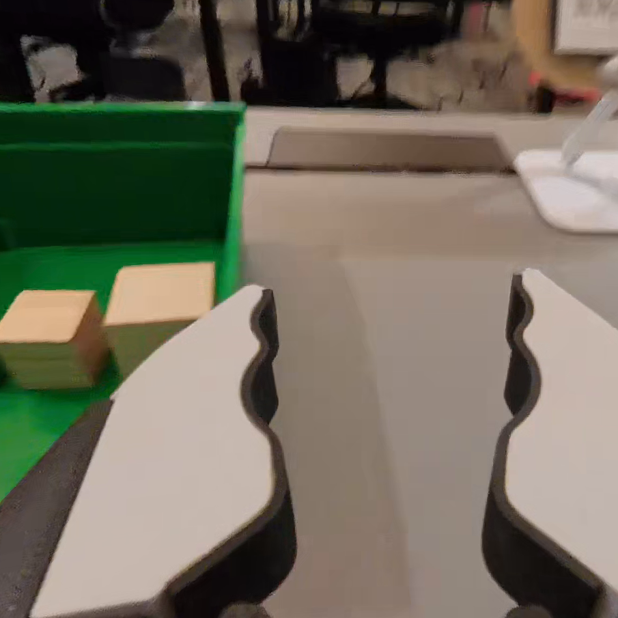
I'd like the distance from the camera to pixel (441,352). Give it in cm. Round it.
It's 34cm away.

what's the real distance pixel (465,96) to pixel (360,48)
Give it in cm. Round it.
Looks like 109cm.

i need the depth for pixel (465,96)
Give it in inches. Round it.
Maybe 115in.

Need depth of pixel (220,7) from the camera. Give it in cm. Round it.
Pixel (220,7) sits about 425cm away.

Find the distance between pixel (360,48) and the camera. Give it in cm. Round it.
Roughly 208cm.

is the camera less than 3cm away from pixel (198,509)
Nope.

